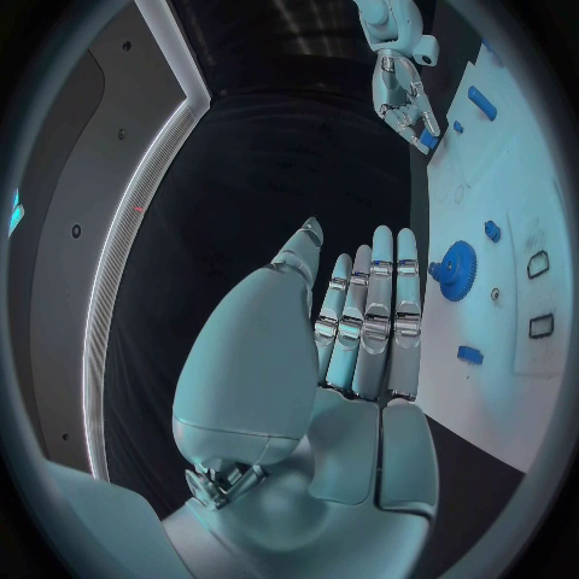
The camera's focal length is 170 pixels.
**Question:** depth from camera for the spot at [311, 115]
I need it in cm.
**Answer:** ~73.6 centimeters

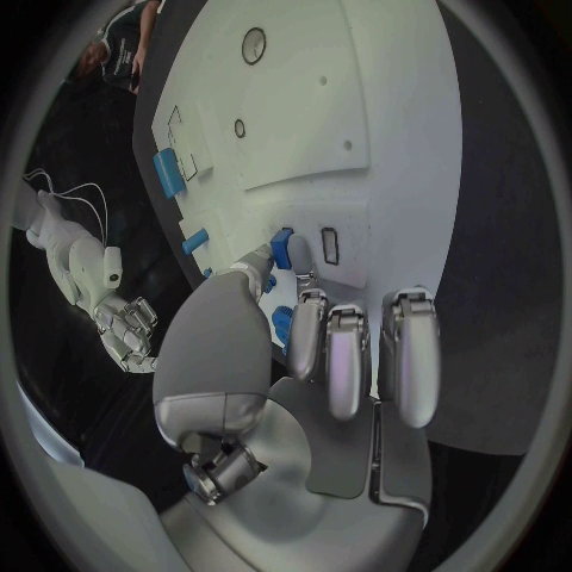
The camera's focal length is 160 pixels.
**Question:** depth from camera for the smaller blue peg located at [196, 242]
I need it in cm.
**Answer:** ~20.1 centimeters

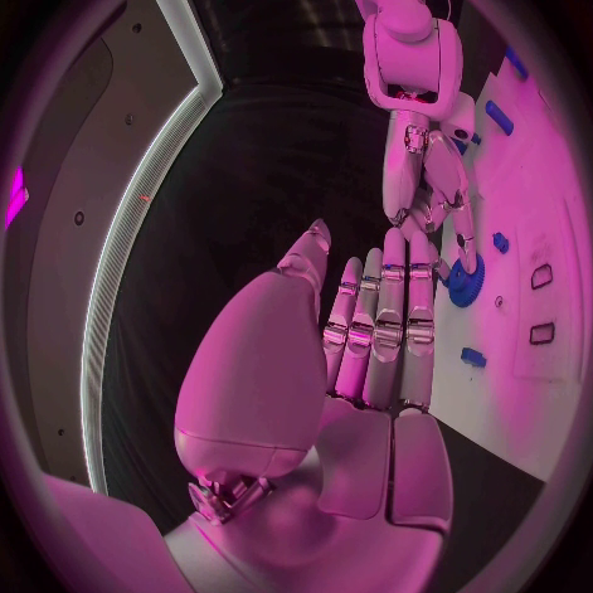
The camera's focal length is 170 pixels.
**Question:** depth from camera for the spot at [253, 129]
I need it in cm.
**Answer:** ~77.4 centimeters

